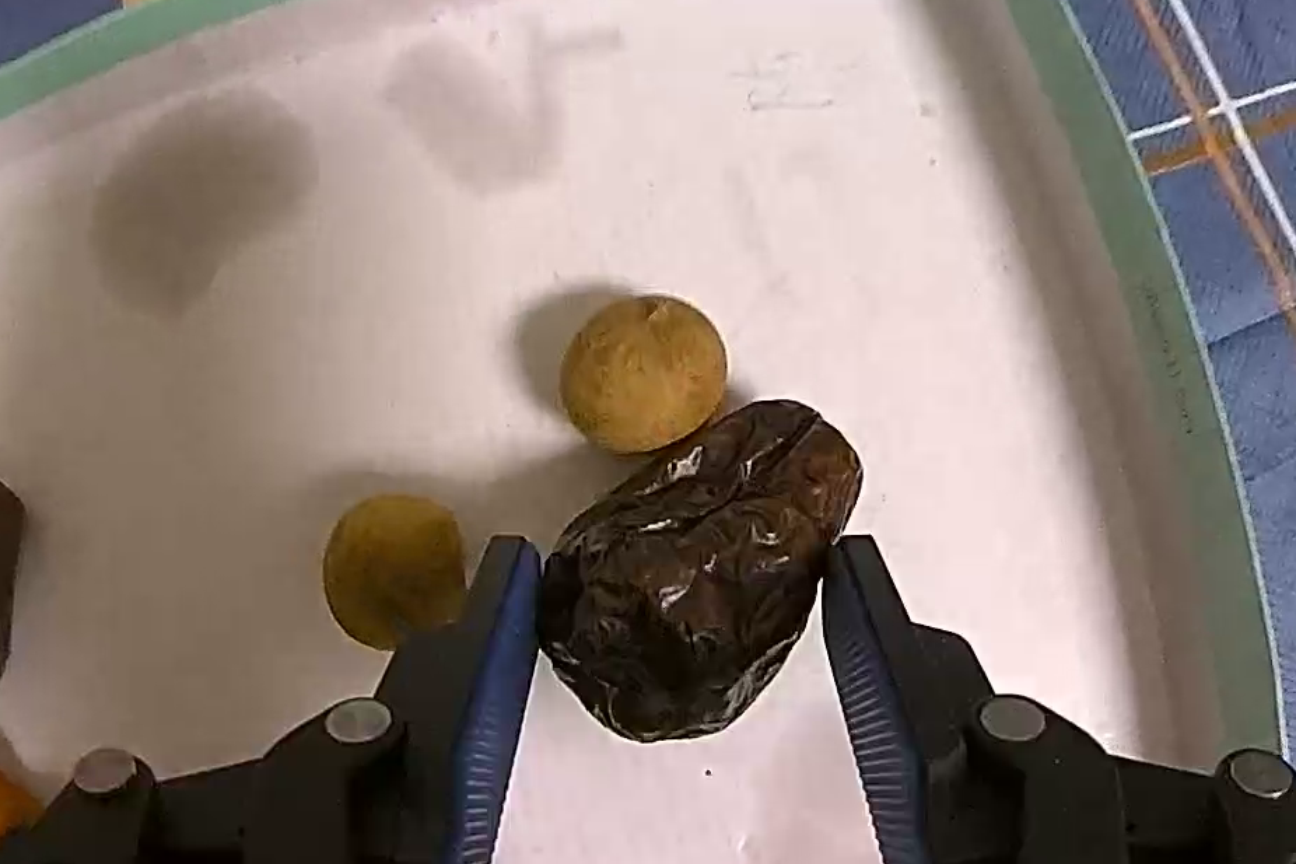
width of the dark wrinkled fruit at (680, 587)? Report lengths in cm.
Around 3.4 cm.
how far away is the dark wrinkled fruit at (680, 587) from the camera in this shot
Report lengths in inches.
Around 4.3 in.
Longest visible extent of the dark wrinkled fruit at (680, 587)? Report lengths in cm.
Around 5.4 cm.
